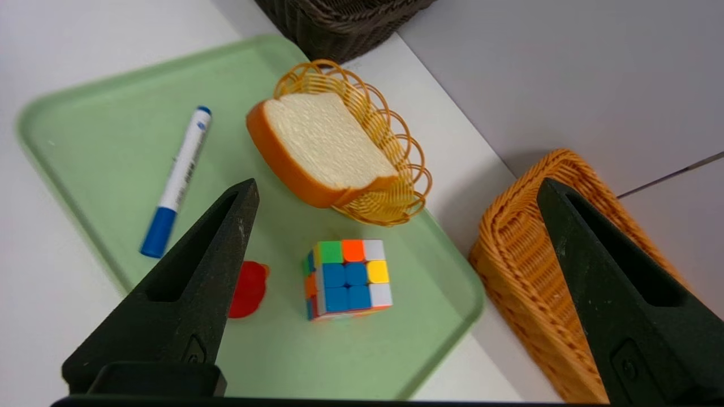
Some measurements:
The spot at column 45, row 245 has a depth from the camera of 27 centimeters.
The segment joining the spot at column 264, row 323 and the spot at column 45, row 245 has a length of 17 centimeters.
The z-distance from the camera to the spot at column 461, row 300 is 38 centimeters.
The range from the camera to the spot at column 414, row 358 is 34 centimeters.
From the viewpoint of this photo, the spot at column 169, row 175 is 32 centimeters away.
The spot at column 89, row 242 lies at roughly 28 centimeters from the camera.
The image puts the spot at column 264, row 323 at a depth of 30 centimeters.
